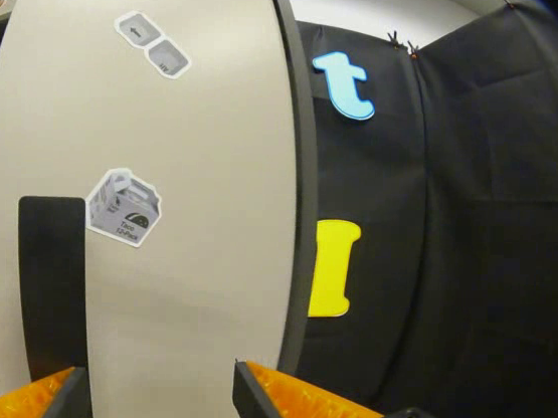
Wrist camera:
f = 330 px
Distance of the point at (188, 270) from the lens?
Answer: about 25.2 centimetres
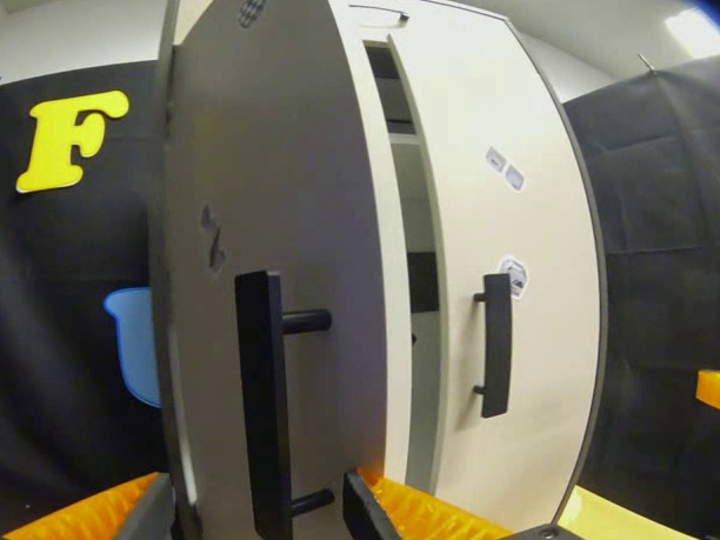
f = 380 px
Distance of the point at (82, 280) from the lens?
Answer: about 66.5 centimetres
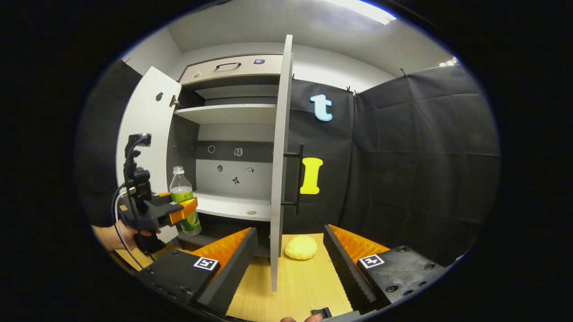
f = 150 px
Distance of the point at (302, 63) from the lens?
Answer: about 112.8 centimetres
